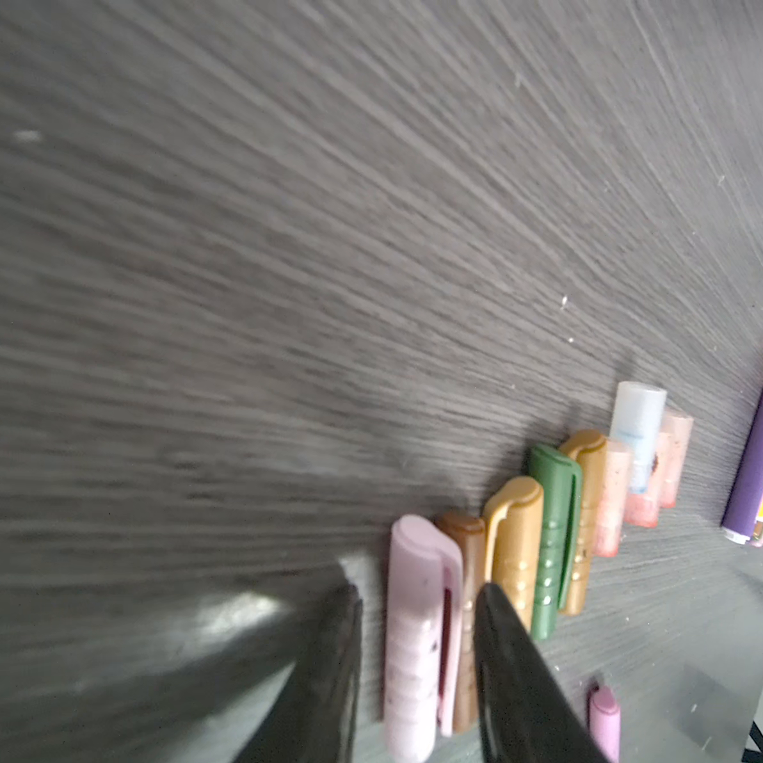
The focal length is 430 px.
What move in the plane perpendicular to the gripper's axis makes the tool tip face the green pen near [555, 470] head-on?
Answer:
4.1 cm right, 0.7 cm up
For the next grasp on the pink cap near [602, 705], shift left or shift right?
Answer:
right
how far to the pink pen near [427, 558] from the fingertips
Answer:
1.2 cm
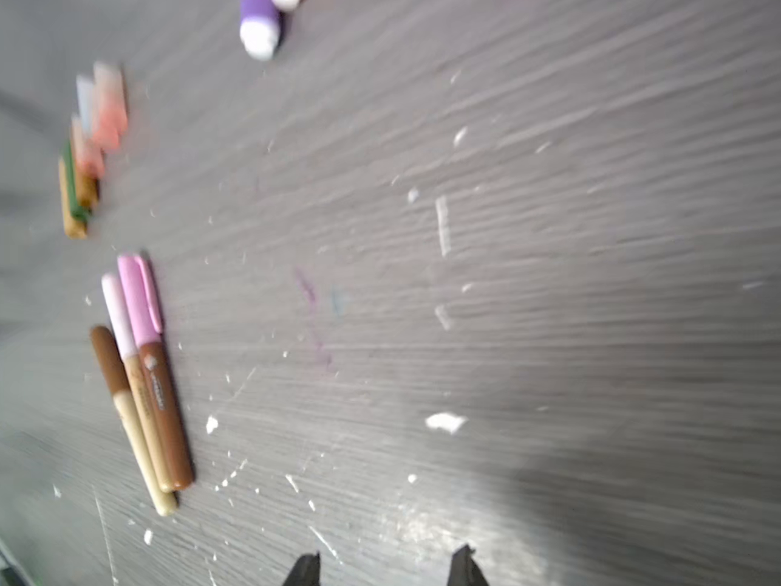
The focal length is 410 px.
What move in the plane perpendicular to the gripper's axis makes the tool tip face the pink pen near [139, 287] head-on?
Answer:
14.6 cm left, 0.4 cm up
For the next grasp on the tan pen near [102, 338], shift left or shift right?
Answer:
left
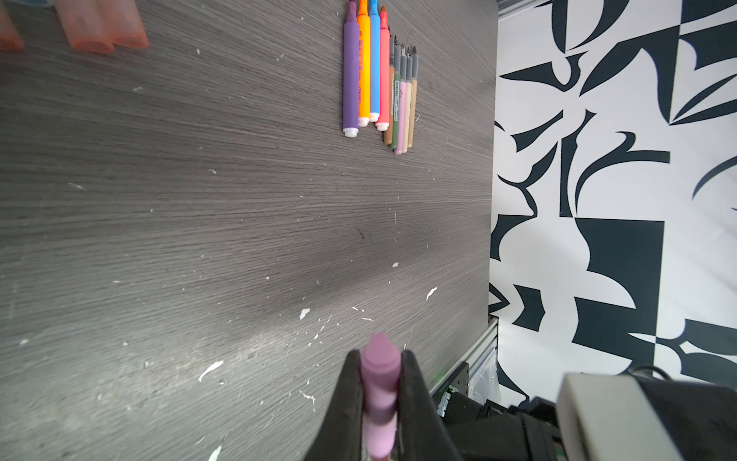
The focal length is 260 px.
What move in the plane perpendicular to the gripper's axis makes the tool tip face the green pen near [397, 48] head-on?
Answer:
2.7 cm right, 12.0 cm up
